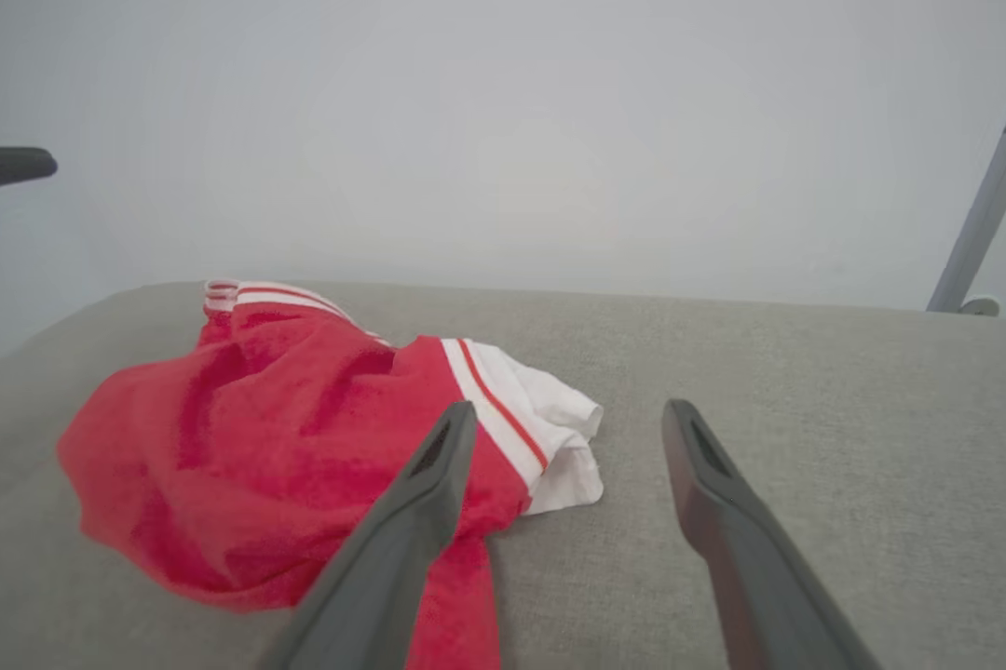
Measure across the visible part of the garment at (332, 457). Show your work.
True size ≈ 13.4 cm
Edges: (287, 605), (371, 333)
Size in pixels = √((371 - 287)² + (605 - 333)²) = 285 px
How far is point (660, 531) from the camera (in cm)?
21.5
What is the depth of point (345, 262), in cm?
64.3
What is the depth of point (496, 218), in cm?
55.9
